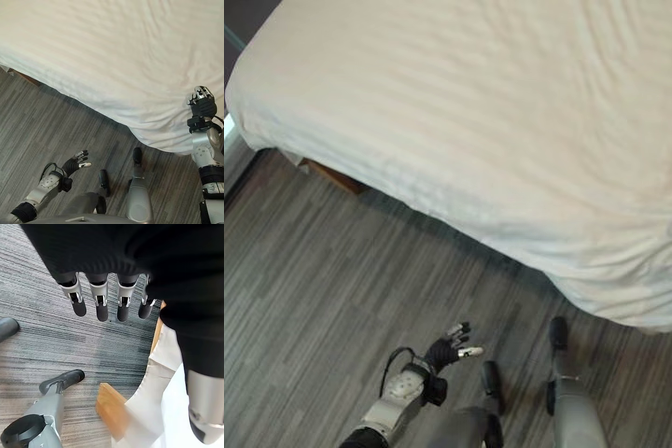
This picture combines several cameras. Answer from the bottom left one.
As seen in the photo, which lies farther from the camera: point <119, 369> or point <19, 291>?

My answer is point <119, 369>.

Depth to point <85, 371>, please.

Depth: 63.5 cm.

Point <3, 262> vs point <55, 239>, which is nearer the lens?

Should be point <55, 239>.

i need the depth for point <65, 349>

Somewhere near 58.7 cm.

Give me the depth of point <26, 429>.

About 25.0 cm.

